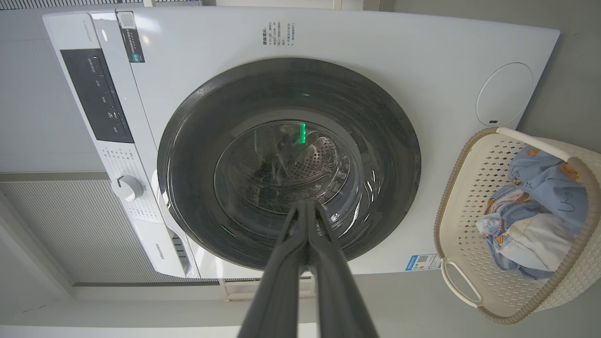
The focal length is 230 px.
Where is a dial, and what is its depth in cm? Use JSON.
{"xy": [128, 186], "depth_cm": 44.2}
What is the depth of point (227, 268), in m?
0.62
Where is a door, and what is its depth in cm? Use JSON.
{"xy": [389, 141], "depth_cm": 40.0}
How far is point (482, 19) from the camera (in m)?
0.33
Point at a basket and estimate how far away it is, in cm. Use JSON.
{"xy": [474, 187], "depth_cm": 46.1}
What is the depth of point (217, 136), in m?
0.41
